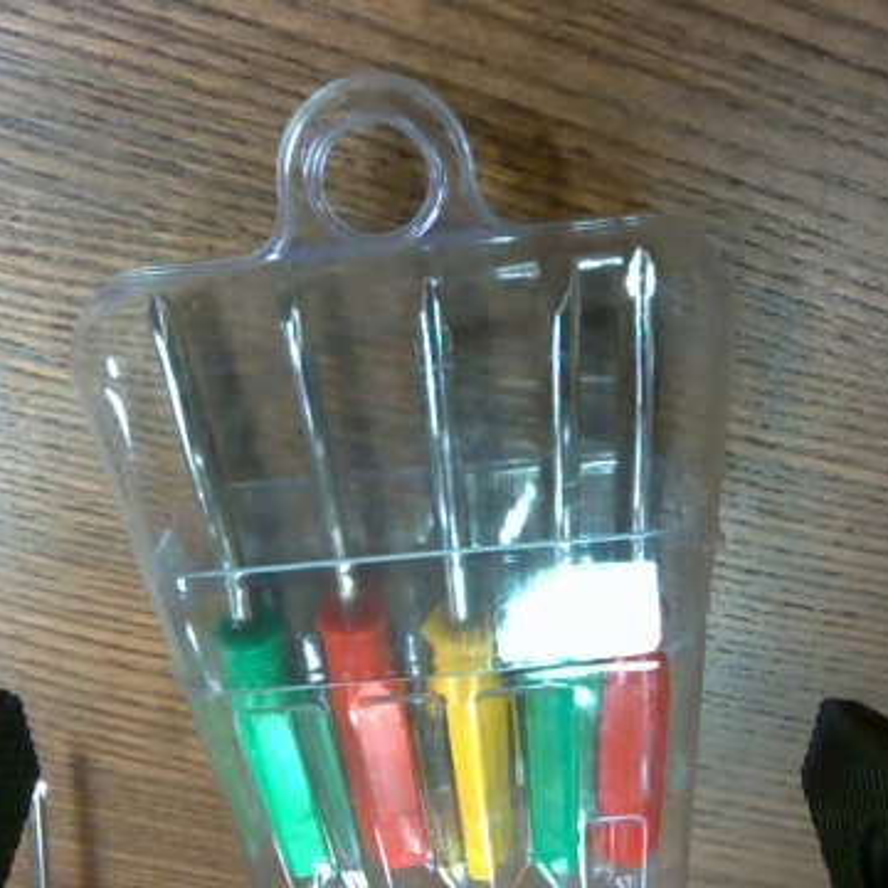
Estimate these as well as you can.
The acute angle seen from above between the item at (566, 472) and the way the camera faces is 3°.
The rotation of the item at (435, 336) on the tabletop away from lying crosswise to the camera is 85°.
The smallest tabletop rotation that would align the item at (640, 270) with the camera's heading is 6°.
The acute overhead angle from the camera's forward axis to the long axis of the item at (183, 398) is 9°.
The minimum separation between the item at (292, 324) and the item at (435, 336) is 0.5 inches.
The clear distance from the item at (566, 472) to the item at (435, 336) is 0.5 inches.
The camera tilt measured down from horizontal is 61°.
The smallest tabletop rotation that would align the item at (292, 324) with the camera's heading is 8°.
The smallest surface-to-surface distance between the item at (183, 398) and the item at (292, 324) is 0.5 inches.
